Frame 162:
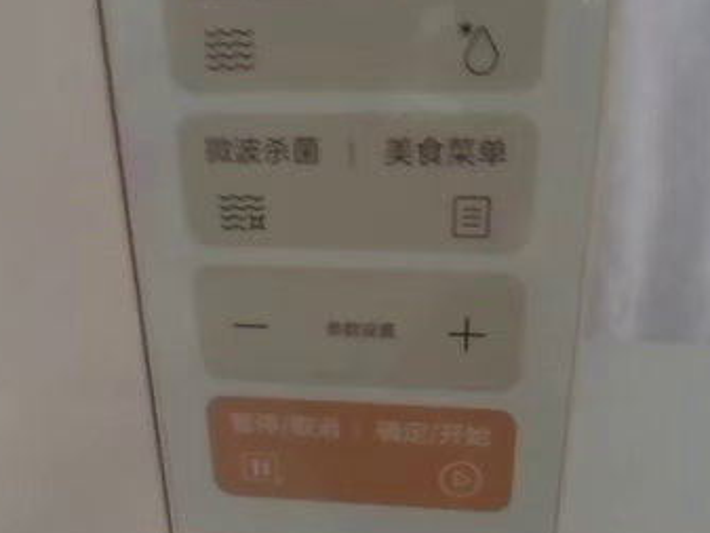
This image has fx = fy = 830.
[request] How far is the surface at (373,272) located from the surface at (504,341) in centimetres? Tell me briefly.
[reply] They're about 2.5 cm apart.
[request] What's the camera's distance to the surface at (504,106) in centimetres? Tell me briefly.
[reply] Depth: 12.9 cm.
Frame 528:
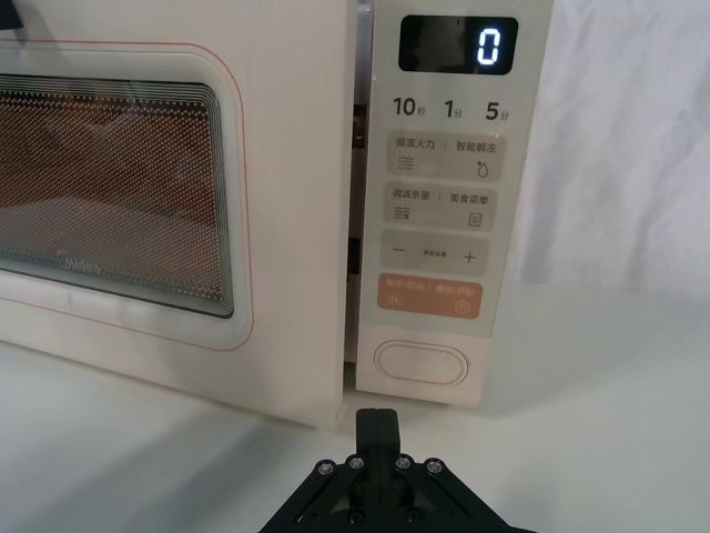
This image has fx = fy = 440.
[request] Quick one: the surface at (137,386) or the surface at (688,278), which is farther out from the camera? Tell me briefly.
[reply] That would be the surface at (688,278).
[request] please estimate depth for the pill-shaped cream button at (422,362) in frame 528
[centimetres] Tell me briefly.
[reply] That's 26.7 cm.
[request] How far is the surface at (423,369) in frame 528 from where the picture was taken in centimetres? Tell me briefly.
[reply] Approximately 26.9 cm.
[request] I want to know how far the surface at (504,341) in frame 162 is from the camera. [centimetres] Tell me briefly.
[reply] It's about 14.2 cm away.
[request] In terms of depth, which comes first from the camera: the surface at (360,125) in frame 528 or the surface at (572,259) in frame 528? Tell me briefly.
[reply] The surface at (360,125) in frame 528 is closer to the camera.
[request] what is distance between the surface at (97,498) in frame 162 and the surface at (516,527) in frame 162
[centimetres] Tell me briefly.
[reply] Straight line: 8.6 cm.
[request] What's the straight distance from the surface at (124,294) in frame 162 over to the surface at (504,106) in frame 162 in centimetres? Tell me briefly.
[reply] I'd say 7.3 cm.
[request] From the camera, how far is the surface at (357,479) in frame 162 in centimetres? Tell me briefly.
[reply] I'd estimate 15.6 cm.
